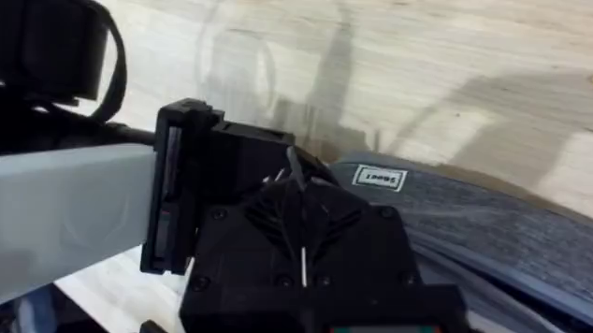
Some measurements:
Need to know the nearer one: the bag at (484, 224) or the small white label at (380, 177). the bag
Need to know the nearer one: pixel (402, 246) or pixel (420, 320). pixel (420, 320)
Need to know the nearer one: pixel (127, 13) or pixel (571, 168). pixel (571, 168)
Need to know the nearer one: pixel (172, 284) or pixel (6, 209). pixel (6, 209)
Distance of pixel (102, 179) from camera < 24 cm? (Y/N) Y
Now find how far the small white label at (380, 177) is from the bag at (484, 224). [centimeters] 7.4 cm
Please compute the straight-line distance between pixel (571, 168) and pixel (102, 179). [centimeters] 29.0 cm
